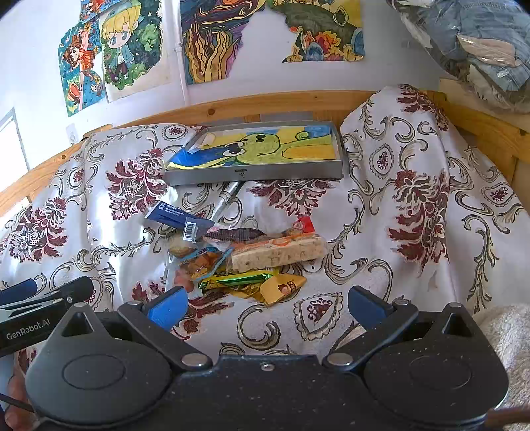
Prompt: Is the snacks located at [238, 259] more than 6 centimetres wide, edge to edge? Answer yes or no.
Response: no

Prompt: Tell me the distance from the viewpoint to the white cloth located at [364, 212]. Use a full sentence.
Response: From where the picture was taken, the white cloth located at [364, 212] is about 37.9 centimetres away.

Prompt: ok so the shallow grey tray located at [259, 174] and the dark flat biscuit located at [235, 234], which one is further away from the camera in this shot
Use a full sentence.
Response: Of the shallow grey tray located at [259, 174] and the dark flat biscuit located at [235, 234], the more distant from the viewpoint is the shallow grey tray.

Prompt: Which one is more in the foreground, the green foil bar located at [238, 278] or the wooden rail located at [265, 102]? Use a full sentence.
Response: From the camera's viewpoint, the closer of the green foil bar located at [238, 278] and the wooden rail located at [265, 102] is the green foil bar.

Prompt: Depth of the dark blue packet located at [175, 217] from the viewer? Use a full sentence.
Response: The distance between the lens and the dark blue packet located at [175, 217] is 39.5 centimetres.

